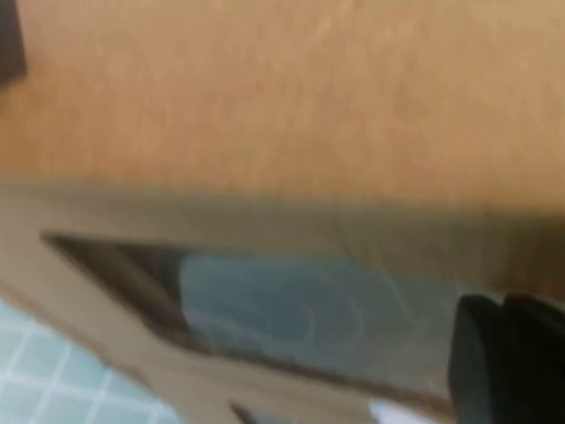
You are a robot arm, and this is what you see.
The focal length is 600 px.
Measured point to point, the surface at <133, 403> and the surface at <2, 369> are thirteen centimetres apart.
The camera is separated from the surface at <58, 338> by forty-six centimetres.
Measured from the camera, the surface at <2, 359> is forty-seven centimetres away.
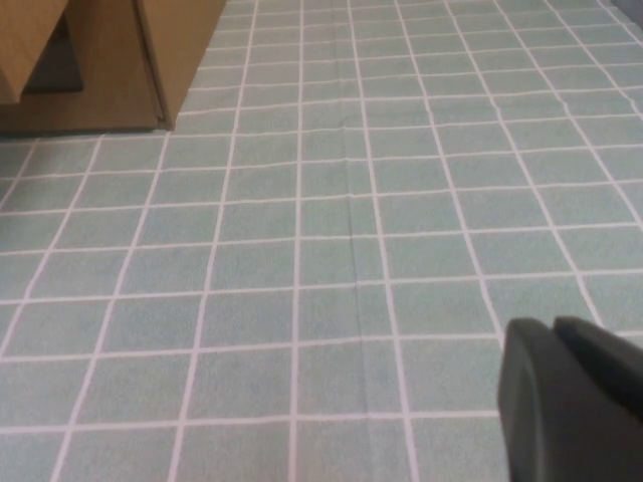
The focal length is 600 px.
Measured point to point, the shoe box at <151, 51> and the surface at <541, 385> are thirty-nine centimetres apart.
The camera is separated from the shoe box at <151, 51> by forty-one centimetres.
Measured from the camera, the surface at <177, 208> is thirty-seven centimetres away.
